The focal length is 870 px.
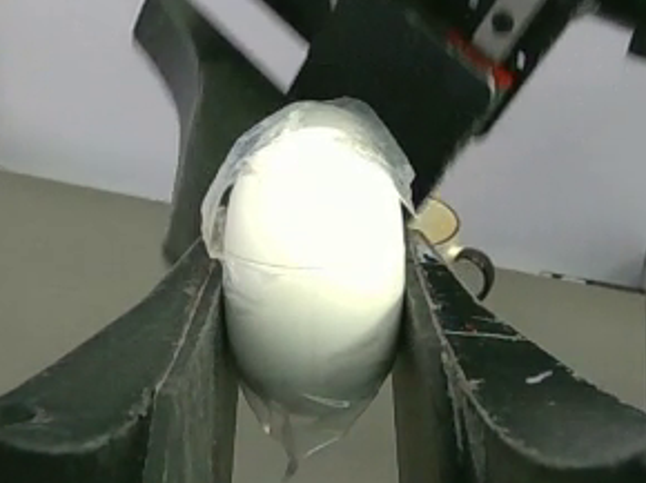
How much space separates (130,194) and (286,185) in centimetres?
78.6

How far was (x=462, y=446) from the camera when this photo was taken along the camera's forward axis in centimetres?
6.9

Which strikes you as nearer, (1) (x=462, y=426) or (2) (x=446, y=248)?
(1) (x=462, y=426)

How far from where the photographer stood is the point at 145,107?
90.7 centimetres

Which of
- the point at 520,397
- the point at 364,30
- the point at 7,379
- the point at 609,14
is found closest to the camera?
the point at 520,397

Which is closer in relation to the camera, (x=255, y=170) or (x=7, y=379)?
(x=255, y=170)

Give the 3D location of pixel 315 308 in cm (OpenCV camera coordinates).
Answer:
(-0.1, 0.8, 11.2)

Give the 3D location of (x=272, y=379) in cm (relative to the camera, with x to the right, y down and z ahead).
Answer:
(-0.7, 1.8, 11.6)

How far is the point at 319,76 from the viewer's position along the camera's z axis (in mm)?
233

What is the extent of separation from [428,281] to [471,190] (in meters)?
0.734

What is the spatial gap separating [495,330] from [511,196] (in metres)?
0.746

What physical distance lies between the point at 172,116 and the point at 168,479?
0.857 metres

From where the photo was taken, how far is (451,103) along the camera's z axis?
209 millimetres

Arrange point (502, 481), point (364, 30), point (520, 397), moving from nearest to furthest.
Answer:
point (502, 481) < point (520, 397) < point (364, 30)

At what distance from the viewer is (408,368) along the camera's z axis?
10.6 cm

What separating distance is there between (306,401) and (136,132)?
2.771ft

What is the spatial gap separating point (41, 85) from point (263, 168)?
2.894ft

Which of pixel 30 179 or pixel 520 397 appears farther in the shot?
pixel 30 179

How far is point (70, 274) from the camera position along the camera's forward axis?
29.70 inches

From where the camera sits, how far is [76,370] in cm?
9.0

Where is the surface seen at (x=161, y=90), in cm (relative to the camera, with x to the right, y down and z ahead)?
(-16.8, -15.8, 89.2)

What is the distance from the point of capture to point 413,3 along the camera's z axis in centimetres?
21.6

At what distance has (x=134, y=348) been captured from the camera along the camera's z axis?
9.6cm
